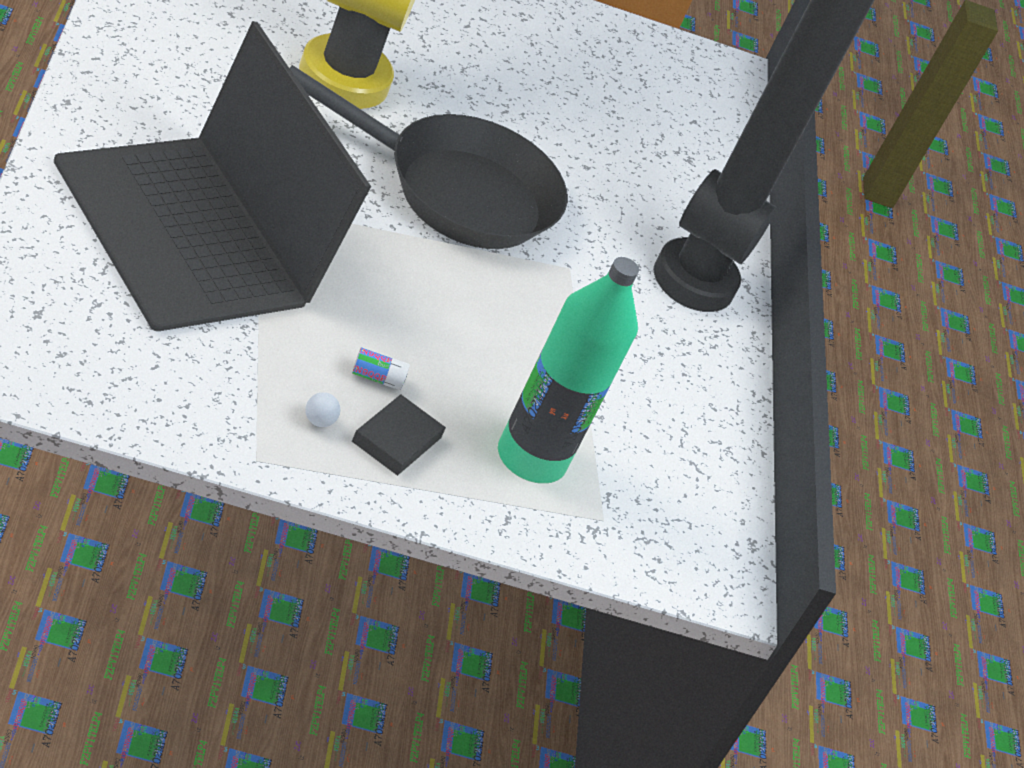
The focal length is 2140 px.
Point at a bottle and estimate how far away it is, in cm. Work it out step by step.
Pixel: (571, 376)
Edge pixels: (541, 351), (610, 385)
Span in pixels = √((610 - 541)² + (385 - 351)²) = 77 px
Actual span ≈ 8.6 cm
Distance = focal length × actual span / span in pixels = 2140 × 8.6 / 77 = 239.0 cm
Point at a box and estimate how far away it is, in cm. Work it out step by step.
Pixel: (398, 434)
Edge pixels: (374, 416), (423, 452)
Span in pixels = √((423 - 374)² + (452 - 416)²) = 61 px
Actual span ≈ 7.1 cm
Distance = focal length × actual span / span in pixels = 2140 × 7.1 / 61 = 249.1 cm
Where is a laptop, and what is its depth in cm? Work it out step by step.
Pixel: (225, 201)
Edge pixels: (118, 272), (330, 129)
Span in pixels = √((330 - 118)² + (272 - 129)²) = 256 px
Actual span ≈ 30.0 cm
Distance = focal length × actual span / span in pixels = 2140 × 30.0 / 256 = 250.8 cm
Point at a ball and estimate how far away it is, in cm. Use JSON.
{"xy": [322, 409], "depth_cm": 242.2}
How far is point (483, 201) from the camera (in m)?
2.837
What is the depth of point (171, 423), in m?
2.380
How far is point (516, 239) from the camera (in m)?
2.755
